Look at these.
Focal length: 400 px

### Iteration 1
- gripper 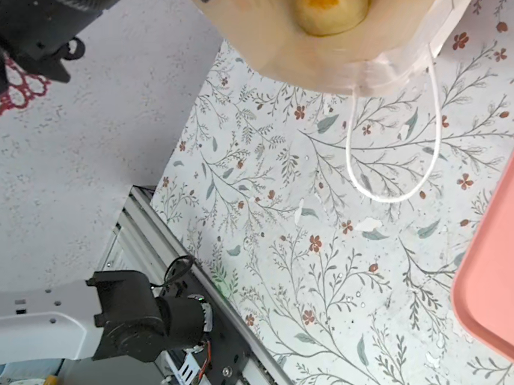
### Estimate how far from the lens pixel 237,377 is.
491 mm.

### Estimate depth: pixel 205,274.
588 mm.

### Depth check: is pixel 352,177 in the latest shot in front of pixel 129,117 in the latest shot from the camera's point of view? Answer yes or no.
Yes.


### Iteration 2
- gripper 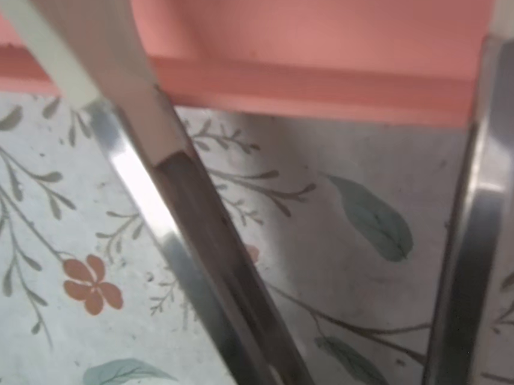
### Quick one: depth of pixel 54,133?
119 mm.

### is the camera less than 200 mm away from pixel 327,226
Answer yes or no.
Yes.

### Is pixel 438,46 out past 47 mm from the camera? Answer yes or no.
Yes.


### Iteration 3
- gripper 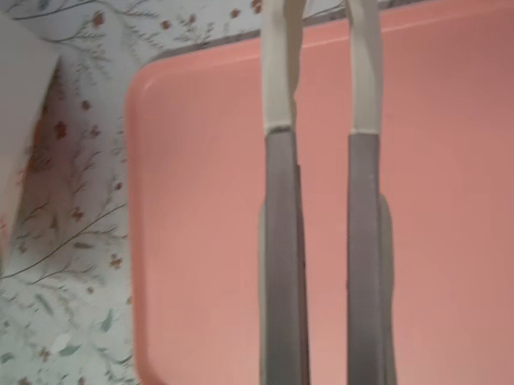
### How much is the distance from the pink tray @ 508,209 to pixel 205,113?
239 mm.

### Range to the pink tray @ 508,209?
228 mm.

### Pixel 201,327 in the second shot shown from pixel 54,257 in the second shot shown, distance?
47 mm.

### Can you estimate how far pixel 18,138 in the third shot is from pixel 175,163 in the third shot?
113 mm.

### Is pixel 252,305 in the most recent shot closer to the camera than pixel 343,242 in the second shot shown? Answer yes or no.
No.

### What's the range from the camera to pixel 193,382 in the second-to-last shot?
123 mm.

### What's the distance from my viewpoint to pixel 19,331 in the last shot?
466 mm.

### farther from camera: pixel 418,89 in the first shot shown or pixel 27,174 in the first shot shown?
Pixel 27,174 in the first shot shown.

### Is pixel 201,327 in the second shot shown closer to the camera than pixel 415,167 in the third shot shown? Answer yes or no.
Yes.

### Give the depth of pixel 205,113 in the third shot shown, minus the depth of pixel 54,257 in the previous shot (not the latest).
219 mm.

